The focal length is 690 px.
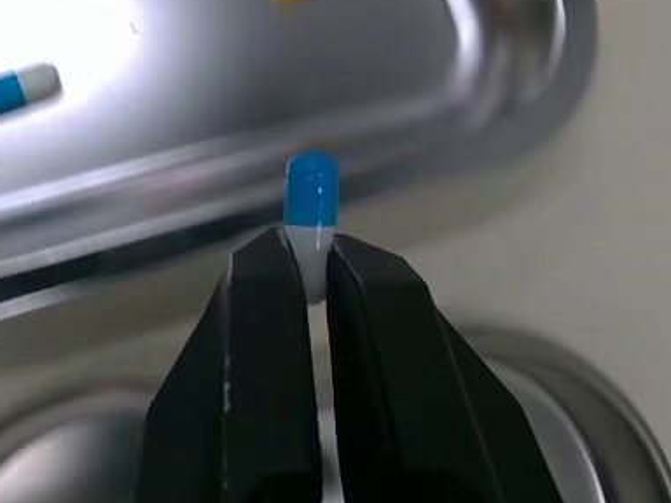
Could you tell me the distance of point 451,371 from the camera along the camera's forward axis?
70 millimetres

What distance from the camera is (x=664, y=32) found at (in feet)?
0.714

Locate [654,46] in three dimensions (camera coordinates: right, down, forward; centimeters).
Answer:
(9.7, -6.3, 21.5)

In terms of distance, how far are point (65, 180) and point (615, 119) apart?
156 mm

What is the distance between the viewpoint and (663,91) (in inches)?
8.39

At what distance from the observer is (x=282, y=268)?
0.279 ft

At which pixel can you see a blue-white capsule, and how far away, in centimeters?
(311, 199), 10.2 centimeters

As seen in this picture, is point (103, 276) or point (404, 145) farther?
point (404, 145)

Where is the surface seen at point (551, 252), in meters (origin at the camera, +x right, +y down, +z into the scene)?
(0.057, 0.000, 0.191)

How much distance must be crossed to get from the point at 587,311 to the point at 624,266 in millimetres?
18

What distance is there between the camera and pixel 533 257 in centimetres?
18.9

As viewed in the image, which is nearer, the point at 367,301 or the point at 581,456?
the point at 367,301

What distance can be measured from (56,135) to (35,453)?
0.075 m

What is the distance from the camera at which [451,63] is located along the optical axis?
19.7 cm

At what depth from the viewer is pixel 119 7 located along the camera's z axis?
6.77 inches

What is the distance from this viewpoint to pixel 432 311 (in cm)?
7.8

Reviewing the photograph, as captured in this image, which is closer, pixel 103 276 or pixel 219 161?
pixel 103 276

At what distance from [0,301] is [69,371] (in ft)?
0.091
